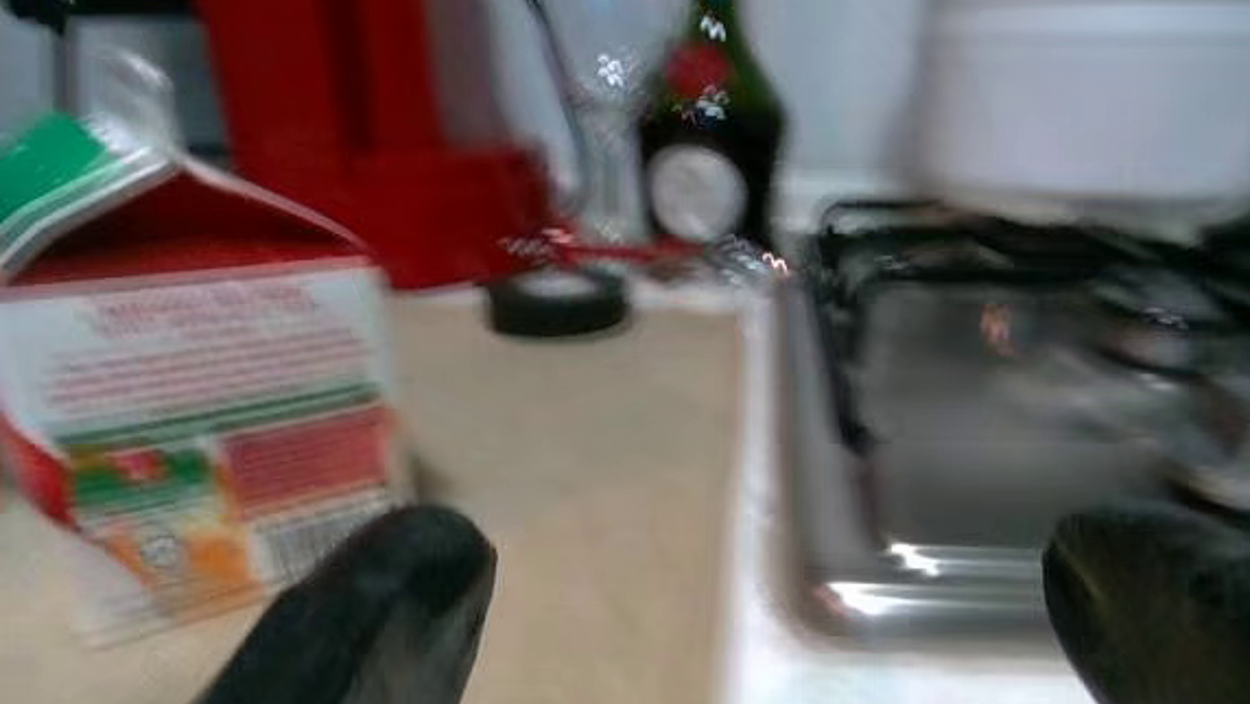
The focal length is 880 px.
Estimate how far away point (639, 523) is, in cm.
23.1
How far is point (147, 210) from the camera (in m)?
0.16
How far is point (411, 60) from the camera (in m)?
0.45
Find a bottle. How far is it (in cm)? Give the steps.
Pixel: (711, 127)
Edges: (651, 90), (781, 106)
Size in pixels = sqrt((781 - 651)^2 + (106 - 90)^2) = 131 px
Actual size: about 7.9 cm
Depth = focal length * actual size / size in pixels = 880 * 7.9 / 131 = 53.1 cm
